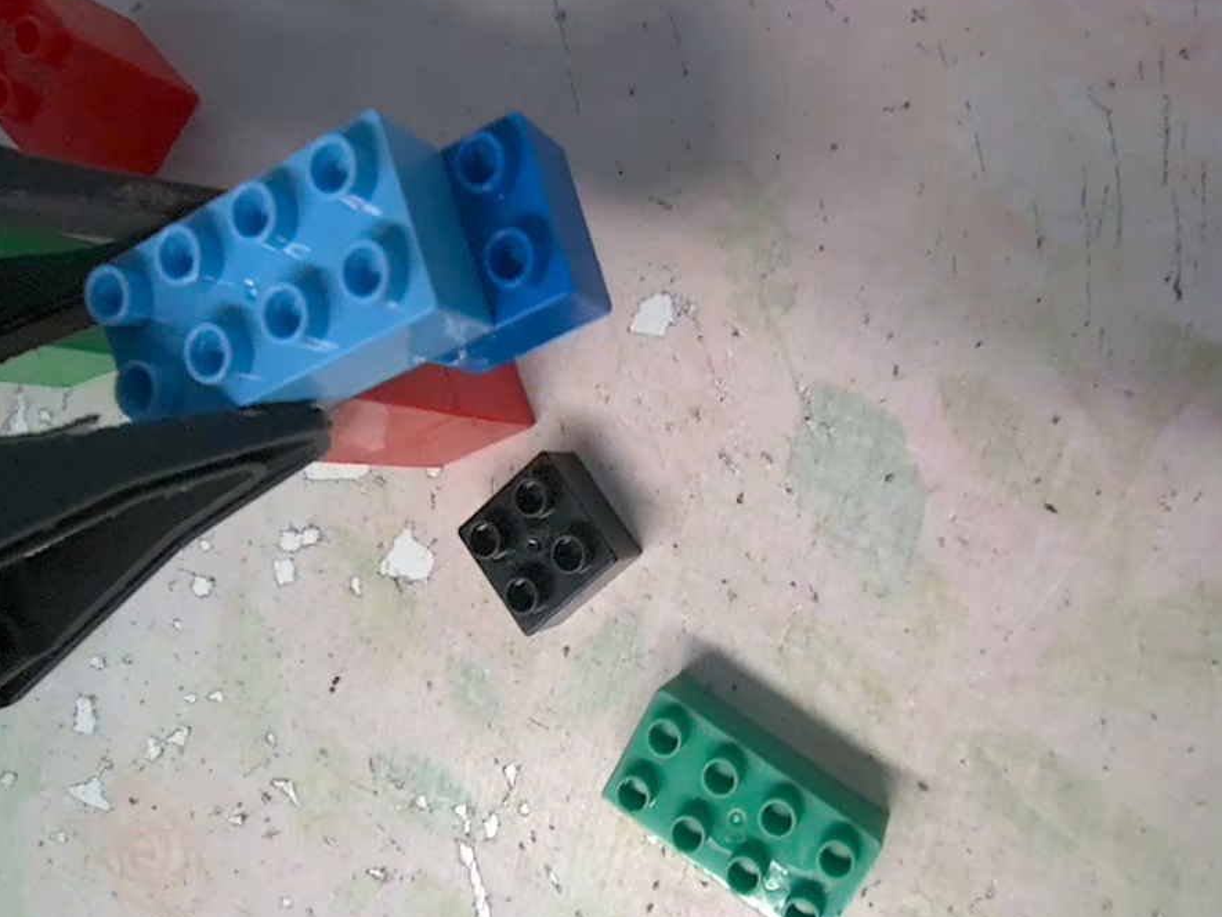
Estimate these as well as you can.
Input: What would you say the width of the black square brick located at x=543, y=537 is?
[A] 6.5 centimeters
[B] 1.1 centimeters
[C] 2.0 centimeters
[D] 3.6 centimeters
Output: [D]
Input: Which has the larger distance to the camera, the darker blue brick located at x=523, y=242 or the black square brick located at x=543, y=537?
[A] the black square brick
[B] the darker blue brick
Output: [A]
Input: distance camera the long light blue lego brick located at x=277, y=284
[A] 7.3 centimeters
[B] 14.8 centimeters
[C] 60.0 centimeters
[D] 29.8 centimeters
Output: [B]
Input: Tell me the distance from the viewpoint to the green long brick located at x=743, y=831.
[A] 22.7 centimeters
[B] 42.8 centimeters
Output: [A]
